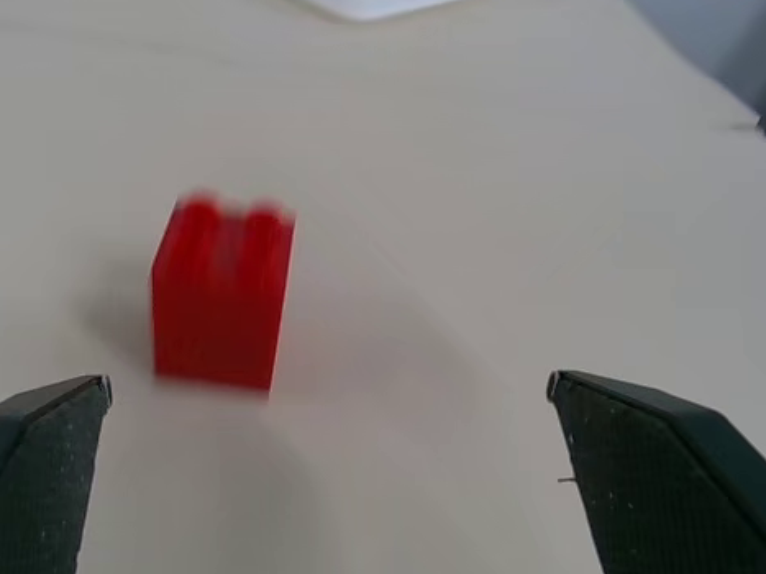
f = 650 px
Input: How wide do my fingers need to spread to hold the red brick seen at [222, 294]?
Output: Probably around 31mm.
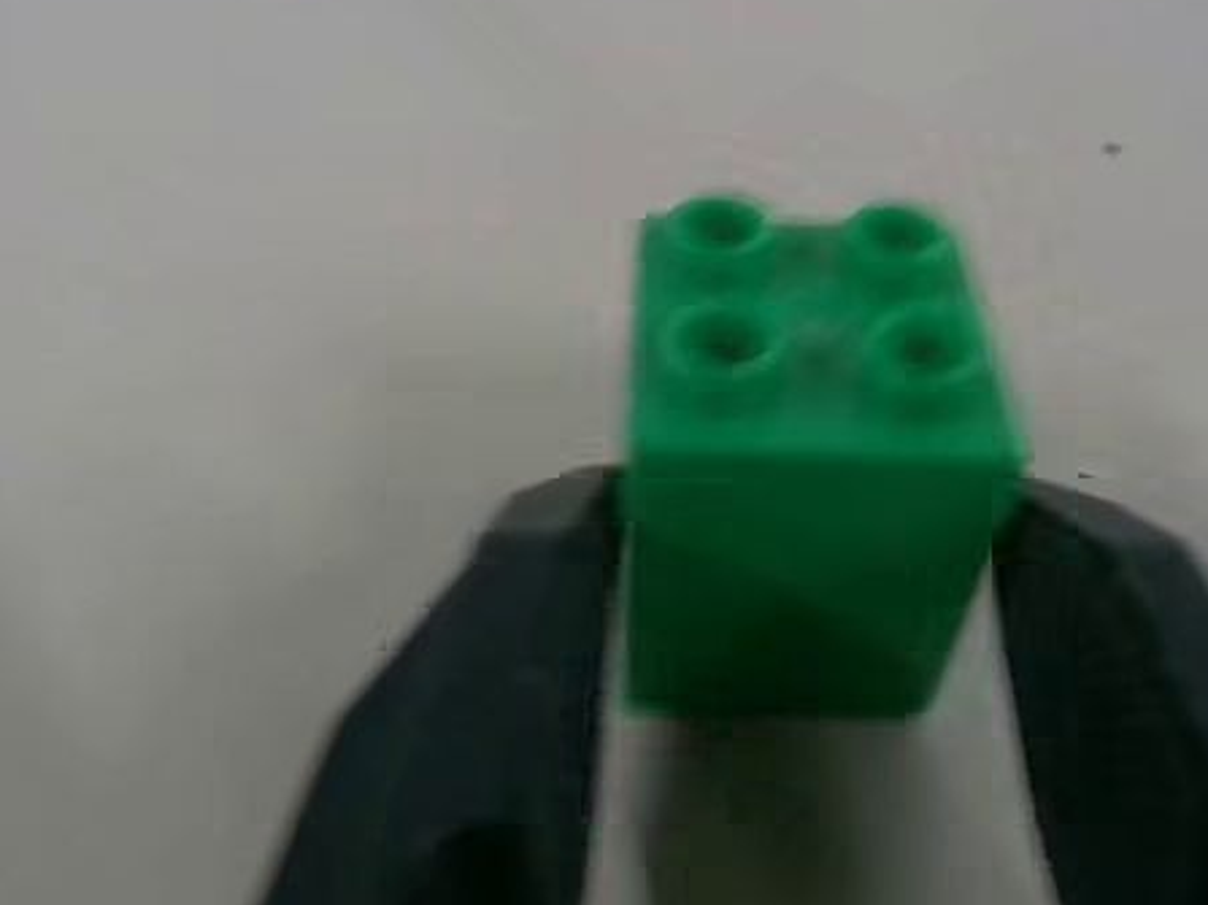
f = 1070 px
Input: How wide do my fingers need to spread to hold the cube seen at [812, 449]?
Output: Probably around 31mm.
